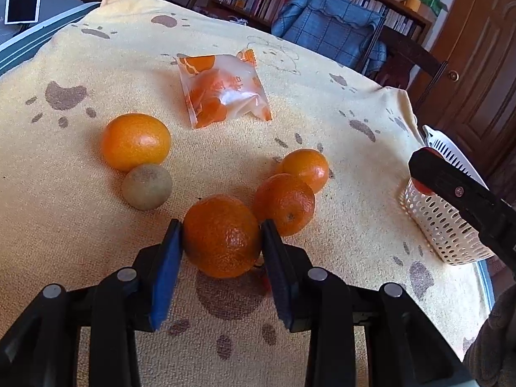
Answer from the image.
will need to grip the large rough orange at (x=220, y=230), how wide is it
About 3.5 cm.

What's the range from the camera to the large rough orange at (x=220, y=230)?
About 10.8 cm.

